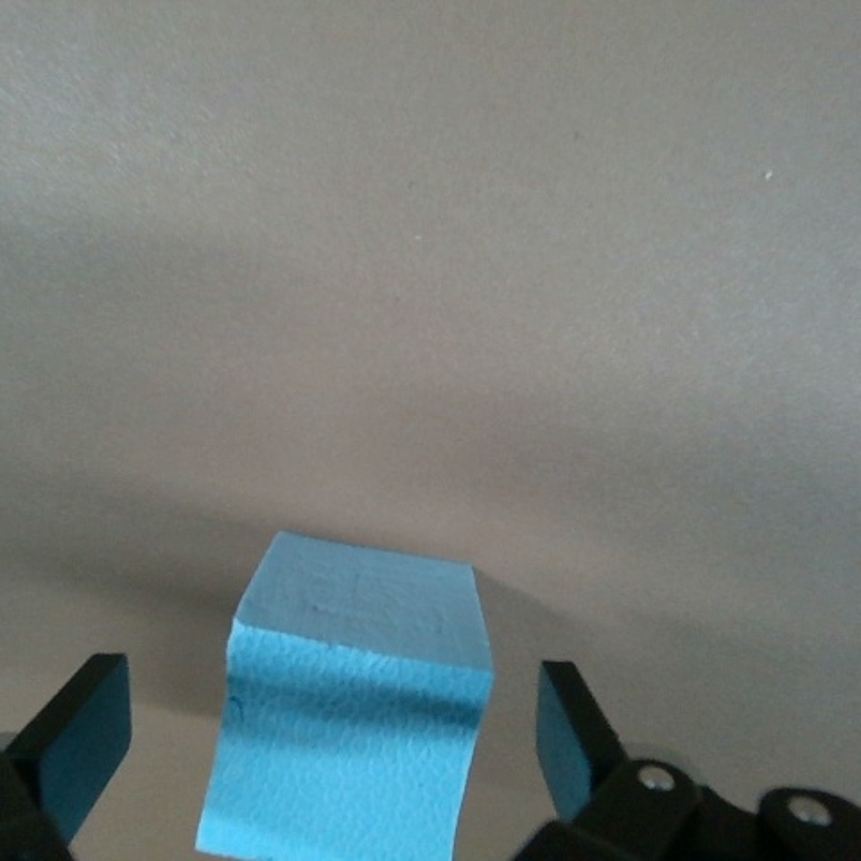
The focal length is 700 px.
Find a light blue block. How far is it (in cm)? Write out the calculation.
Position in the image: (359, 655)
Edge pixels: (228, 690), (475, 733)
Span in pixels = √((475 - 228)² + (733 - 690)²) = 251 px
Actual span ≈ 5.1 cm
Depth = focal length · actual span / span in pixels = 700 · 5.1 / 251 = 14.2 cm
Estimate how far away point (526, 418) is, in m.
0.194
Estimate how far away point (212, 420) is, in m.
0.197
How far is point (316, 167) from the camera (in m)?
0.184
